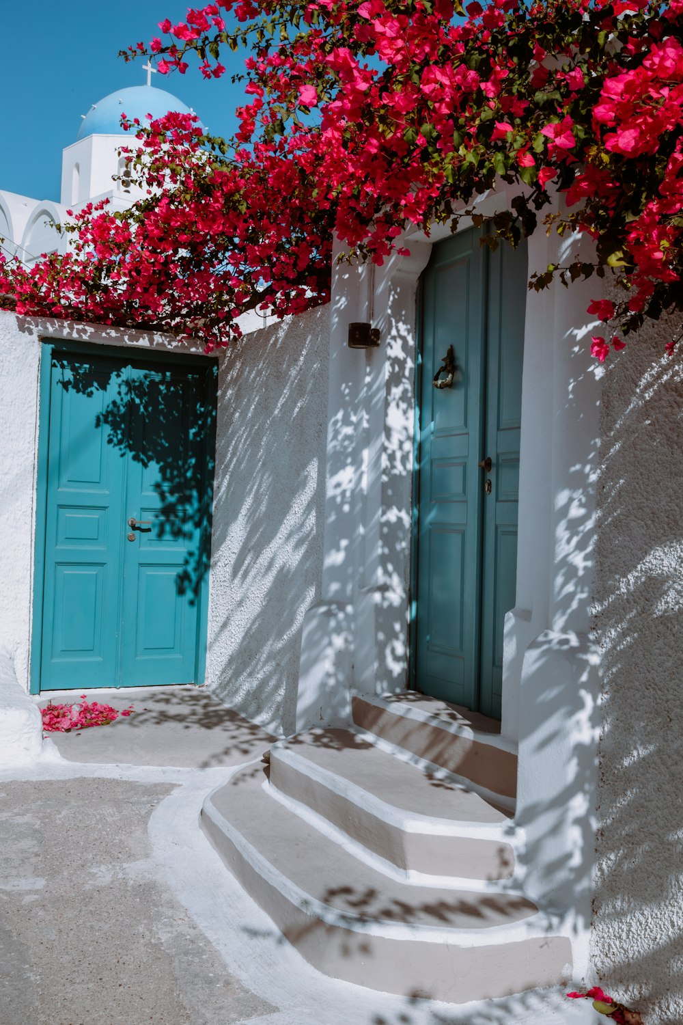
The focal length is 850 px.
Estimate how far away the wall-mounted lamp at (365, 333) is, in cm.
432.4
